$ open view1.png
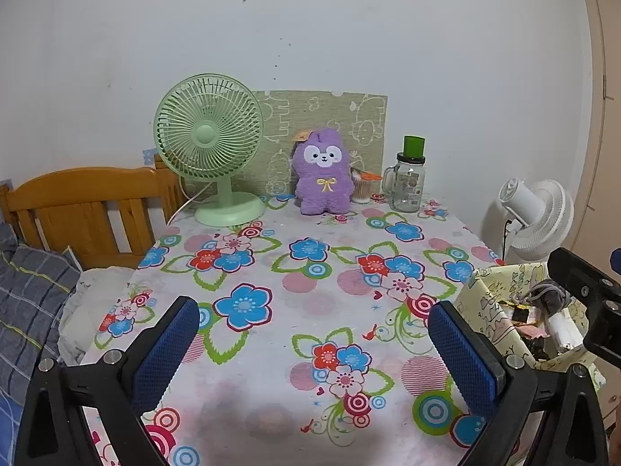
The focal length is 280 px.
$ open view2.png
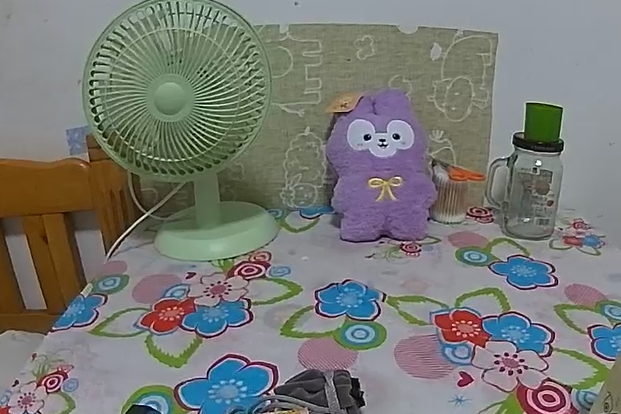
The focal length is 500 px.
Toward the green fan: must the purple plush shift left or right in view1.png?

left

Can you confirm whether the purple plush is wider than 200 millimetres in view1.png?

No

